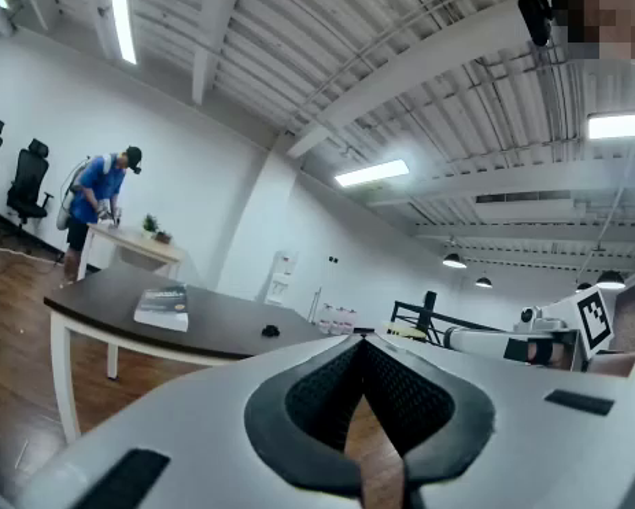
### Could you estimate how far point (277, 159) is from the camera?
3112 mm

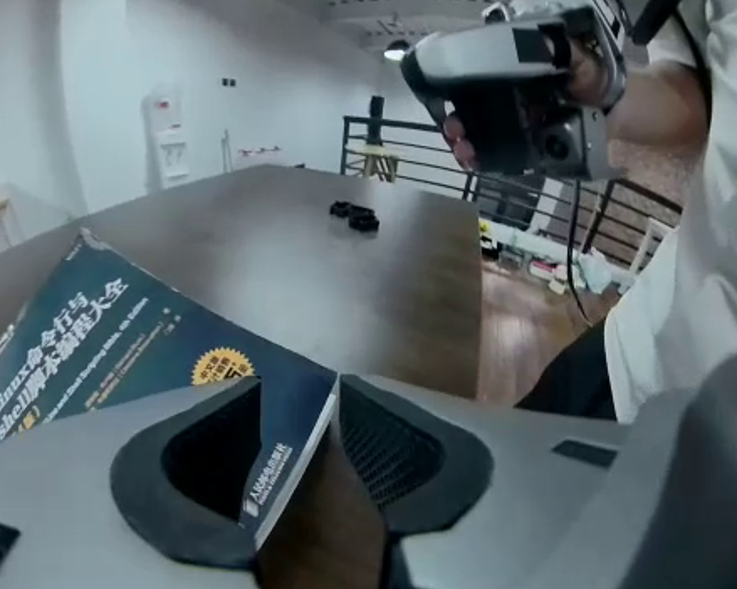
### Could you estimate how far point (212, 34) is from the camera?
1486 mm

